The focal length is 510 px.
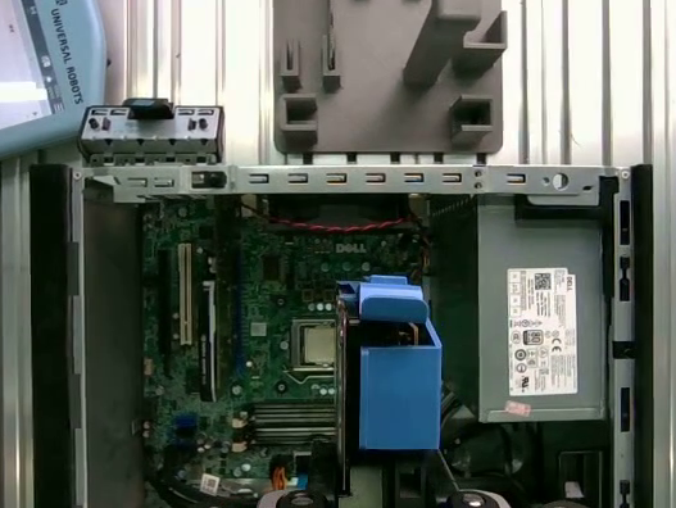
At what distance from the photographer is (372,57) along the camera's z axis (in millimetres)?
456

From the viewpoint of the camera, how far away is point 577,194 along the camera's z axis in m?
0.292

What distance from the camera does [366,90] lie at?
0.456 meters

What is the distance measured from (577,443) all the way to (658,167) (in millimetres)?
297

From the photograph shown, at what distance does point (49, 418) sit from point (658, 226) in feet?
1.685

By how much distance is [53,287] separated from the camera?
0.285 meters

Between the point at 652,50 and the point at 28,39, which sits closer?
the point at 28,39

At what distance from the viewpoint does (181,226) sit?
44.1cm

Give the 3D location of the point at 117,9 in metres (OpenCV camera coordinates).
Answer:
(-0.198, -0.220, 0.459)

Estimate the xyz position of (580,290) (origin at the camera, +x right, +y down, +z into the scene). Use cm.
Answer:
(14.8, 2.2, 30.5)

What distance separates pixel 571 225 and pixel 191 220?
30.1 cm

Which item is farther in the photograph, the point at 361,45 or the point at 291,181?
the point at 361,45

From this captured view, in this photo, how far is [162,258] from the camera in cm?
43.2

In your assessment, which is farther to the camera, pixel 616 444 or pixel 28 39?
pixel 28 39

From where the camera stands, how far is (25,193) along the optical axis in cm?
45.6

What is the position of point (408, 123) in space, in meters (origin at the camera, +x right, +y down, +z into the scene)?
(0.064, -0.117, 0.458)

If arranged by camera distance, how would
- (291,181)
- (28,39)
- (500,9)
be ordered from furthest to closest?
1. (500,9)
2. (28,39)
3. (291,181)

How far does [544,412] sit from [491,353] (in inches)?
1.94

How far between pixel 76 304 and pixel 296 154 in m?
0.237

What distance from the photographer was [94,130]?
0.327 m

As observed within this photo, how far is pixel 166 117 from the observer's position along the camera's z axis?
0.330 meters

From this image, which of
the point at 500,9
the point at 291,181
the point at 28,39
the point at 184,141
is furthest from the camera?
the point at 500,9

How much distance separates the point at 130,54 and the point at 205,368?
0.957 feet
